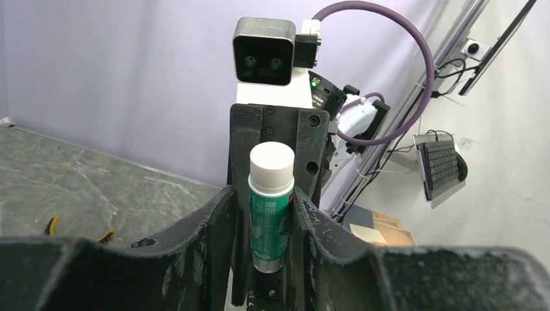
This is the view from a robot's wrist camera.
I need to move sideways to line up with the green glue stick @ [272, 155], and the move is 5 mm right.
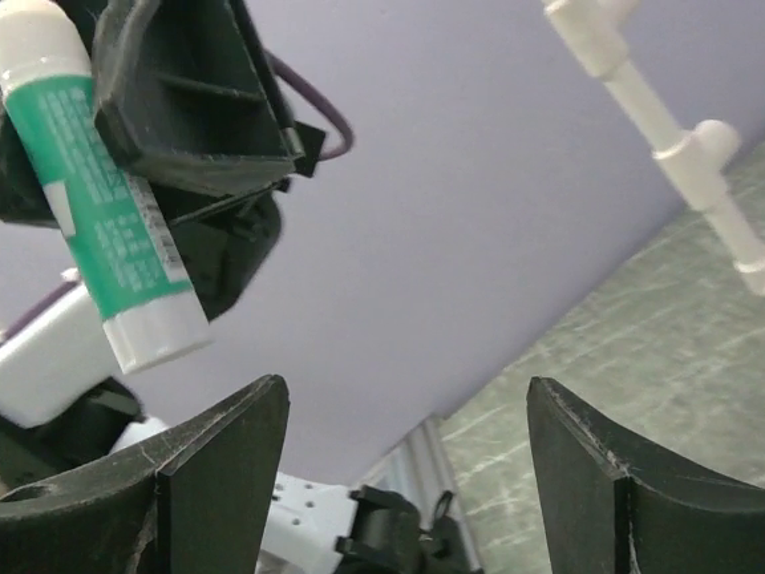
I need to move sideways to line up with the white cap @ [32, 40], and the move is 72 mm left.
